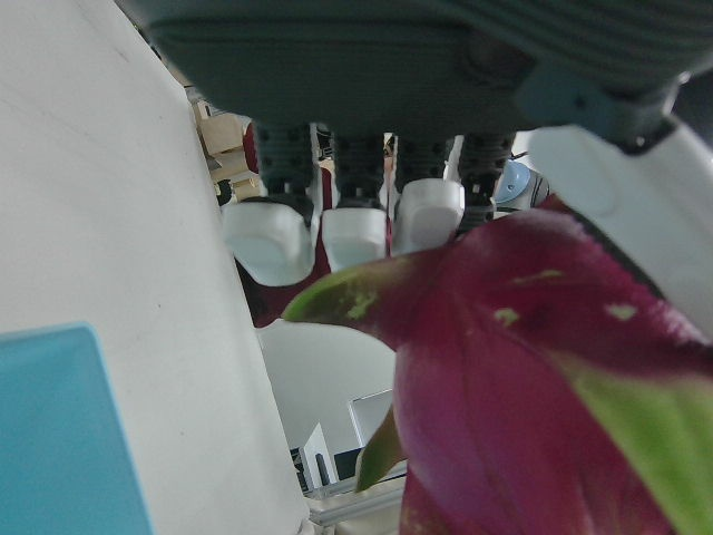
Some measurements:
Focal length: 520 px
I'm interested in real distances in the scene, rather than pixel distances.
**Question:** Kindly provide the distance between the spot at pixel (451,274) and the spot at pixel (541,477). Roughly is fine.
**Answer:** 4 centimeters

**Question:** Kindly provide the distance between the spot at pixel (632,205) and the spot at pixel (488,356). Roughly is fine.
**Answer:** 4 centimeters

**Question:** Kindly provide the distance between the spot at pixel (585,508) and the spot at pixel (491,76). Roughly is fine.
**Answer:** 7 centimeters

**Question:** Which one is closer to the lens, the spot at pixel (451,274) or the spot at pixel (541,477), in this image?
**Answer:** The spot at pixel (541,477)

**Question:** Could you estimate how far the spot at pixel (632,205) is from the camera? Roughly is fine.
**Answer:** 8 centimeters

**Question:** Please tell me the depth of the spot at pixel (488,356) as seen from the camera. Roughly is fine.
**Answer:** 10 centimeters

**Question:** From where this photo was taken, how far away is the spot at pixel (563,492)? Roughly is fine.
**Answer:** 9 centimeters

